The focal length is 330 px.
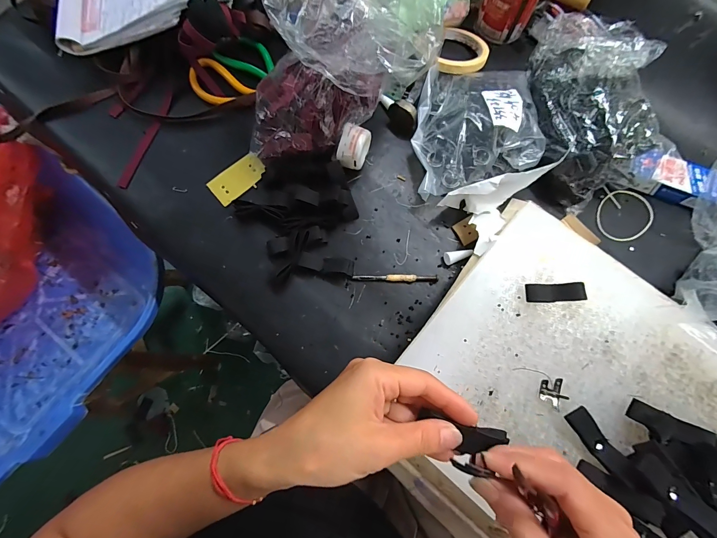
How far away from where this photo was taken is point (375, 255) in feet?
1.216

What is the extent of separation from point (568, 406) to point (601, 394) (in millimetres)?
35

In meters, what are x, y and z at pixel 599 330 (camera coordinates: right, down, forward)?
(0.227, 0.058, 0.308)

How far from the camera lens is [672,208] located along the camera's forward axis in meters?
0.384

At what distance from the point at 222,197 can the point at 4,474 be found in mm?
439

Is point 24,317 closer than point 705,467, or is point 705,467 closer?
point 705,467

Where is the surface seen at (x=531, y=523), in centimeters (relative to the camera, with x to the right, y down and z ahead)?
(9.8, 14.4, 18.4)

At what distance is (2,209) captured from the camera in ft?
1.695

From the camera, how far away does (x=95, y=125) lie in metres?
0.399

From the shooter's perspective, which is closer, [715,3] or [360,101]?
[360,101]

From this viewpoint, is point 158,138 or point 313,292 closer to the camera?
point 313,292

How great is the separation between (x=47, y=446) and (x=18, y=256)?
337 mm

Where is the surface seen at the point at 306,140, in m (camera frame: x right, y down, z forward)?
(-0.055, -0.138, 0.349)

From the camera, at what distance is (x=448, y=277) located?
36.6cm

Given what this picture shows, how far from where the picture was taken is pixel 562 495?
0.567 ft

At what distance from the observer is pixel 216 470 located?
0.207 meters

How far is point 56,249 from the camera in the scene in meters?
0.627

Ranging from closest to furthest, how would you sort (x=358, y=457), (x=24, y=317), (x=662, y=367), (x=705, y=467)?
(x=358, y=457), (x=705, y=467), (x=662, y=367), (x=24, y=317)

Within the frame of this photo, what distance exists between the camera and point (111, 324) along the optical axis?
60.5 centimetres

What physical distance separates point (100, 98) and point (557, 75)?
550mm

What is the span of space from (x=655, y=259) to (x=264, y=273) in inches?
17.31

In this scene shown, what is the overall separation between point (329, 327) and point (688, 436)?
1.064ft

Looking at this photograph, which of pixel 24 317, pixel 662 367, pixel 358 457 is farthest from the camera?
pixel 24 317
